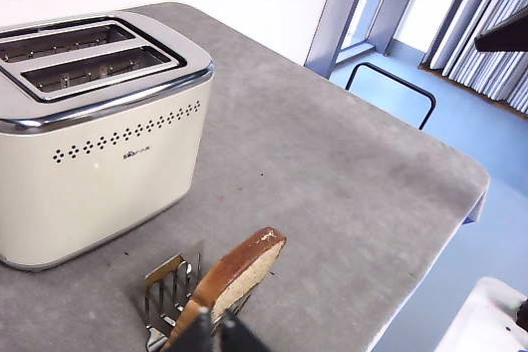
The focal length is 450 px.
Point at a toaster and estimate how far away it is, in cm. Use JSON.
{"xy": [71, 163], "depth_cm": 37.3}
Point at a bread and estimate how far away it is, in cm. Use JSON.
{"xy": [239, 273], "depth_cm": 32.9}
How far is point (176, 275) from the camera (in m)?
0.484
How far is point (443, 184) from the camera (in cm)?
73.2
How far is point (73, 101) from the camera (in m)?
0.352
